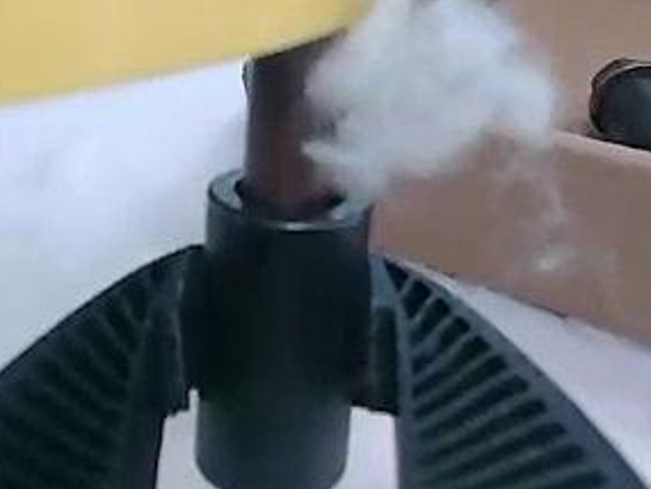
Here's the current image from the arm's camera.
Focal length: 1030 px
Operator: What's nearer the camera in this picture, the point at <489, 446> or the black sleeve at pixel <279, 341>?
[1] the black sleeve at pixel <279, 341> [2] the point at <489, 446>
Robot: 2
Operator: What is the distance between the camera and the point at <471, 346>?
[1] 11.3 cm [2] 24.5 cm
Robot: 1
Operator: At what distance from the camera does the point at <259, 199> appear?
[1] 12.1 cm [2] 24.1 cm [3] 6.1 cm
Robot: 1
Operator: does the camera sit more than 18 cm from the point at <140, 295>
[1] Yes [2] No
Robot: 2
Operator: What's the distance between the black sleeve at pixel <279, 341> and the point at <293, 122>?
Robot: 2.6 cm
